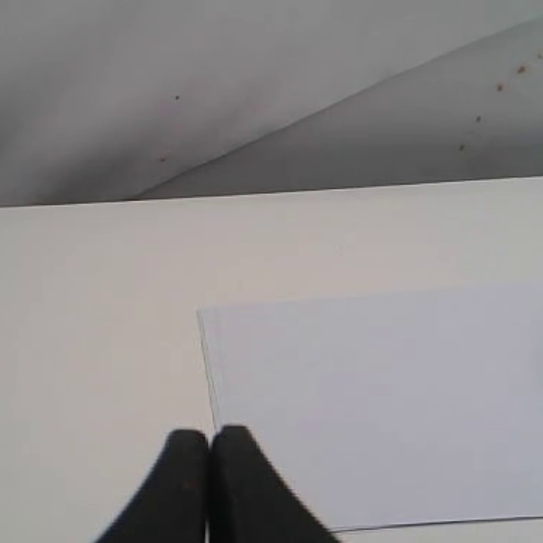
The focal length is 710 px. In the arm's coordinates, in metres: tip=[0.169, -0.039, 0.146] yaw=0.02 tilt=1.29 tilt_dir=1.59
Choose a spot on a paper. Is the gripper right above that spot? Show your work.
Paper: pixel (438, 408)
Where the gripper would land: below the image
Gap right in the image ≈ 0.143 m
Gap up in the image ≈ 0.248 m
Image right, in the arm's axes = (cos(yaw), sin(yaw)) = (cos(0.02), sin(0.02)) = (1.000, 0.020)
Image up, in the arm's axes = (-sin(yaw), cos(yaw)) = (-0.020, 1.000)
Move = gap right · image right + gap up · image up = 0.143 · (1.000, 0.020) + 0.248 · (-0.020, 1.000) = (0.138, 0.251) m
Target = tip + move = (0.169, -0.039) + (0.138, 0.251) = (0.307, 0.212) m
Distance to move = √(0.138² + 0.251²) = 0.286 m
Lined up (within 0.02 m)? 0.286 ≥ 0.02, so no
